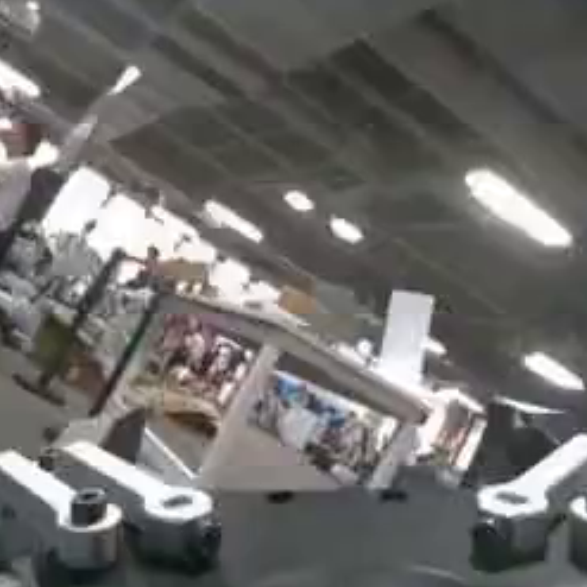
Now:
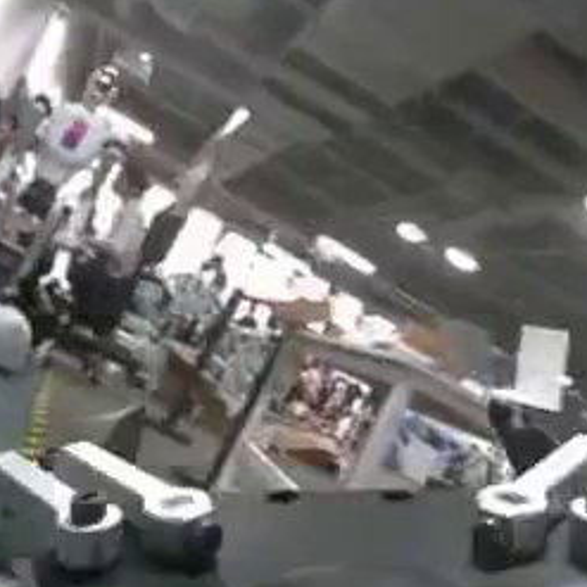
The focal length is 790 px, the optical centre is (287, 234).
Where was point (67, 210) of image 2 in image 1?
out of view
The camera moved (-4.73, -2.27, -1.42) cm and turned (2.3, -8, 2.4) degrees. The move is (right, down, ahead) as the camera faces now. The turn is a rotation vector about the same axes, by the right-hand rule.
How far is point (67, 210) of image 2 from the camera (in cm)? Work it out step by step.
Same point in image 1: out of view, so can't triangulate
Depth by eye ≈ 447.1 cm
